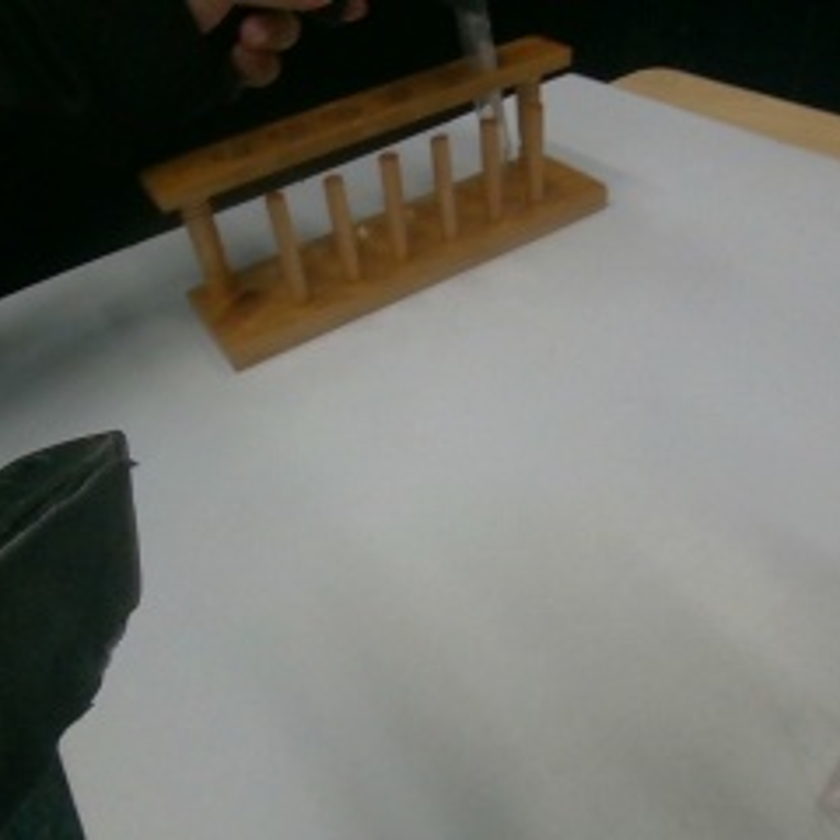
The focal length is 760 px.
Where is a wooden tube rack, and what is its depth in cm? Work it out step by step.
Pixel: (271, 306)
Endpoints: (200, 267), (540, 128)
Size in pixels = sqrt((540 - 200)**2 + (267 - 128)**2) = 367 px
Real size ~ 20.3 cm
Depth = focal length * real size / size in pixels = 760 * 20.3 / 367 = 42.0 cm
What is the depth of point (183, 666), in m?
0.258
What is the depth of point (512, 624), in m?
0.256
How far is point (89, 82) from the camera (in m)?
0.311
